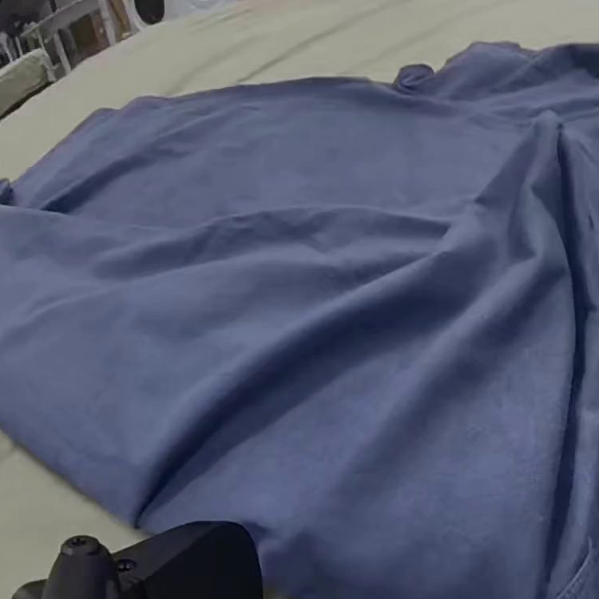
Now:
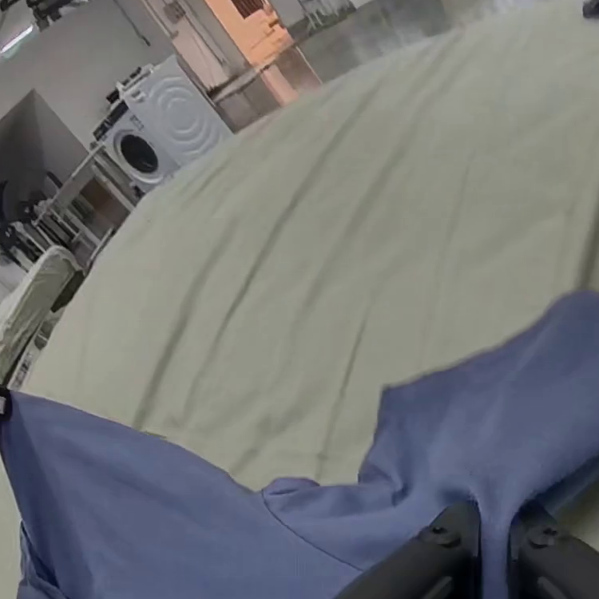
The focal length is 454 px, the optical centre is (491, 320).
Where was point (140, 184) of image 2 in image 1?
[139, 28]
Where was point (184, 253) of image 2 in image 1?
[186, 56]
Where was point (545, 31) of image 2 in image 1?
out of view
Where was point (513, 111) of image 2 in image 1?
[562, 28]
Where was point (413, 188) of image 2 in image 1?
[454, 45]
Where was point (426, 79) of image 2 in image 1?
out of view
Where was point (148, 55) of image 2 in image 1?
out of view
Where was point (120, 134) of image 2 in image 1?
out of view
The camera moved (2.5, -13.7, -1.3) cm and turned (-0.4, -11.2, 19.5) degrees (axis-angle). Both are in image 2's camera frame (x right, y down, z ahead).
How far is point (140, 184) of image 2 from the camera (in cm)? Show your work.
Match in image 1: (139, 28)
Lens distortion: too large to triangulate
Estimated depth ≈ 252.5 cm
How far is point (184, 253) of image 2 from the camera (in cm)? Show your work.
Match in image 1: (186, 56)
Lens distortion: too large to triangulate
Estimated depth ≈ 60.9 cm
